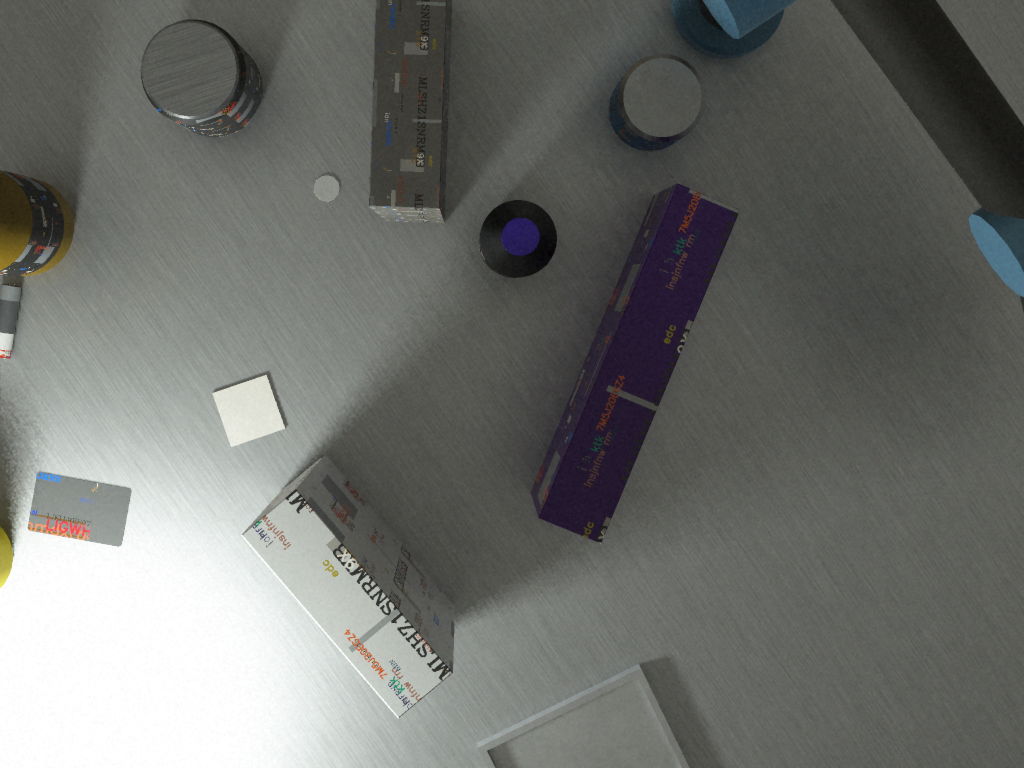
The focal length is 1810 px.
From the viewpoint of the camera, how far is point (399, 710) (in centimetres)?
136.4

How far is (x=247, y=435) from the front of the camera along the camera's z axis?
1629 mm

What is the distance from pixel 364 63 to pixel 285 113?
0.084 metres

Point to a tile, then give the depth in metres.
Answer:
[248, 410], 1.628 metres

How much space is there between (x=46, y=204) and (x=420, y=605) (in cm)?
46.3

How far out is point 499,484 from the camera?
164.1 centimetres

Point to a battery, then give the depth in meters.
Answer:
(8, 317), 1.604 meters

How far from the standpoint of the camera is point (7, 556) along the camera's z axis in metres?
1.614

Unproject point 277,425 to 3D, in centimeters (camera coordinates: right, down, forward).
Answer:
(-21.1, 3.7, 162.9)

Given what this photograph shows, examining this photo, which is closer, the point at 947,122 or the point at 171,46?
the point at 947,122

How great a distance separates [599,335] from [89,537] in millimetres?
495

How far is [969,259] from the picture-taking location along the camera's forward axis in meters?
1.641

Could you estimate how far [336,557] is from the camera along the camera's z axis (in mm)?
1357

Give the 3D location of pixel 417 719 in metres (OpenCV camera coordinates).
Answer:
(-0.086, 0.307, 1.651)

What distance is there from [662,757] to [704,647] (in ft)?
0.354

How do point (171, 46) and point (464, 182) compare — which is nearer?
point (171, 46)

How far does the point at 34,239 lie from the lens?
4.858 feet

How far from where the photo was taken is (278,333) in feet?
5.342

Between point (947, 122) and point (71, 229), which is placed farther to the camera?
point (71, 229)
